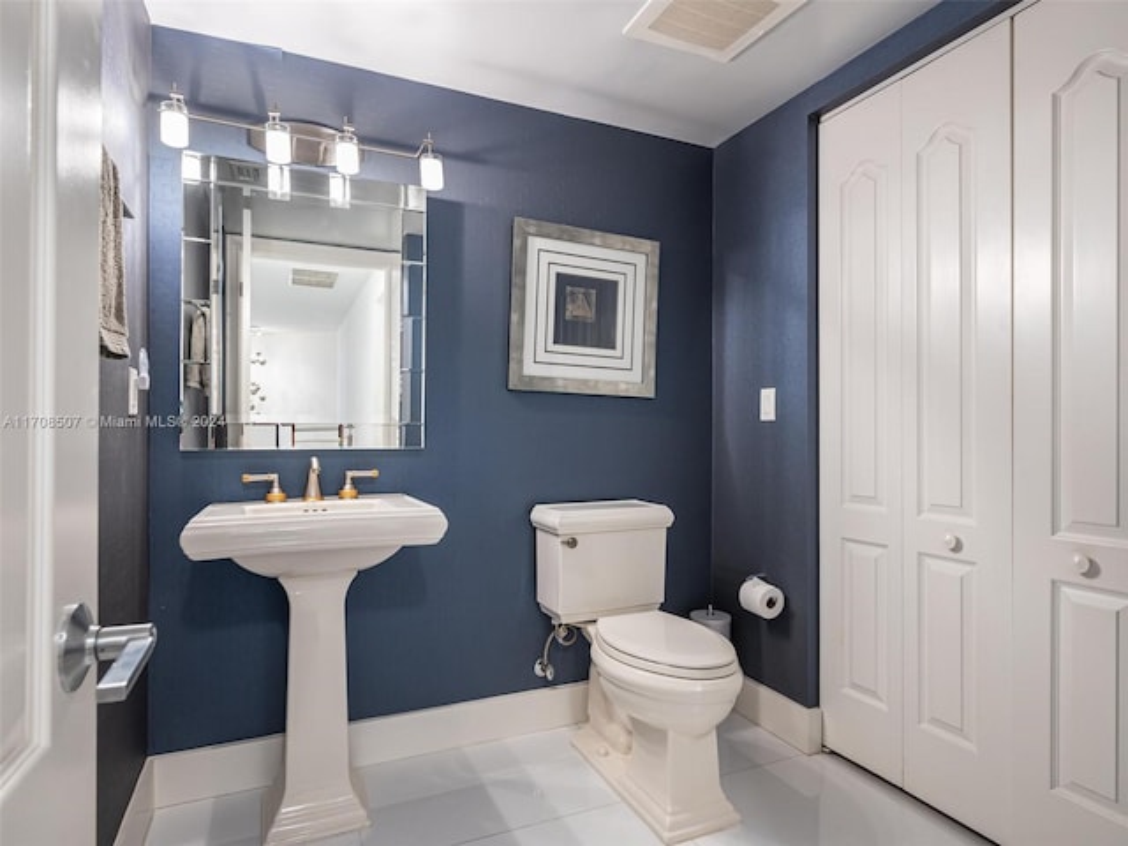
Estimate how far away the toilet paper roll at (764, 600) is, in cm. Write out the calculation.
Opposite edges: (740, 585), (782, 612)
Real size ~ 17.8 cm
Apparent size = sqrt((782 - 740)**2 + (612 - 585)**2) = 50 px
Focal length ~ 650 px
Distance from the camera = focal length * real size / apparent size = 650 * 17.8 / 50 = 231.4 cm
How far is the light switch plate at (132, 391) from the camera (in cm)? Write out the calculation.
Opposite edges: (133, 367), (133, 416)
Real size ~ 13.1 cm
Apparent size = 416 - 367 = 49 px
Distance from the camera = focal length * real size / apparent size = 650 * 13.1 / 49 = 173.8 cm
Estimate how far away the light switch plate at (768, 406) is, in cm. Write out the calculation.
Opposite edges: (767, 387), (767, 422)
Real size ~ 13.2 cm
Apparent size = 422 - 387 = 35 px
Distance from the camera = focal length * real size / apparent size = 650 * 13.2 / 35 = 245.1 cm
